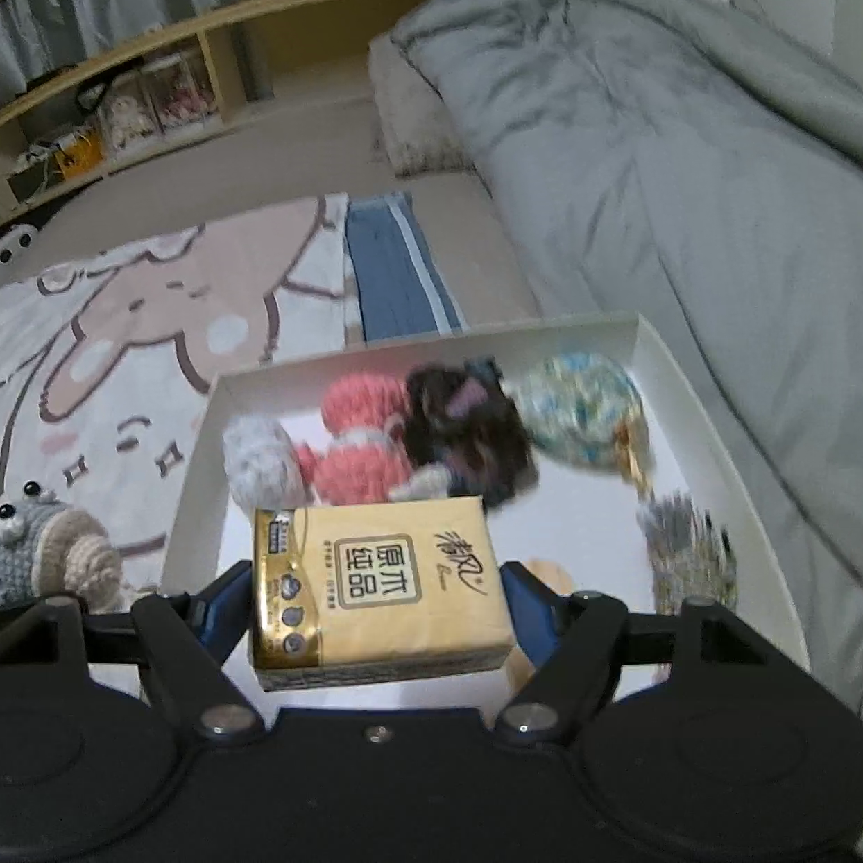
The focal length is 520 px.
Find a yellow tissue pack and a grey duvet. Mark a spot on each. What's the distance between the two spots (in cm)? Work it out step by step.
Yellow tissue pack: pixel (386, 592), depth ≈ 12.1 cm
Grey duvet: pixel (675, 166), depth ≈ 33.6 cm
Difference across the image ≈ 36.0 cm
Depth difference = 33.6 − 12.1 = 21.5 cm
Distance = √(difference across the image² + depth difference²) = √(36.0² + 21.5²) = 41.9 cm
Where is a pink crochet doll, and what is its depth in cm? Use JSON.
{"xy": [363, 463], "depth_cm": 28.3}
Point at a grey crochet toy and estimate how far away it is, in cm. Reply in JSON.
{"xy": [43, 544], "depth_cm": 14.3}
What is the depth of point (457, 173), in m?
0.706
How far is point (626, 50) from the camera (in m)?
0.469
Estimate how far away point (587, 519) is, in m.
0.290
